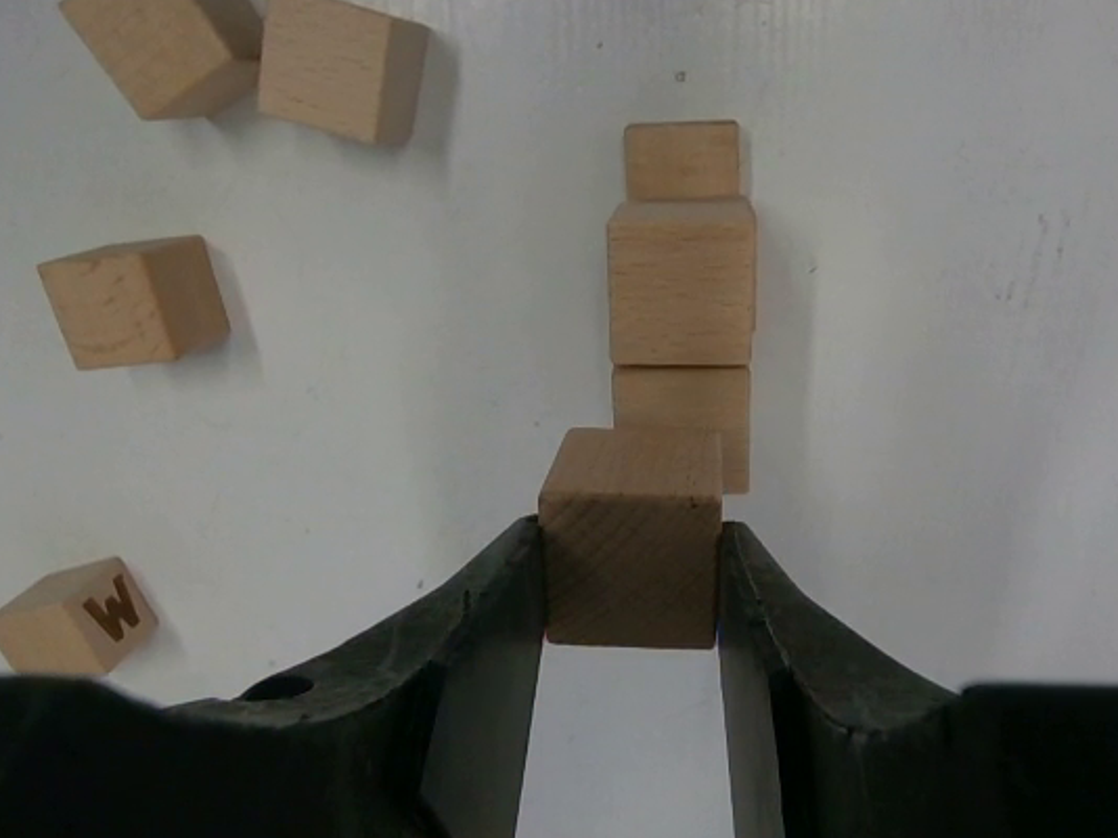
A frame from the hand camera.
Give your best guess for how wide the wood block @ (633, 499) is. Use centimeters. 2.9 cm.
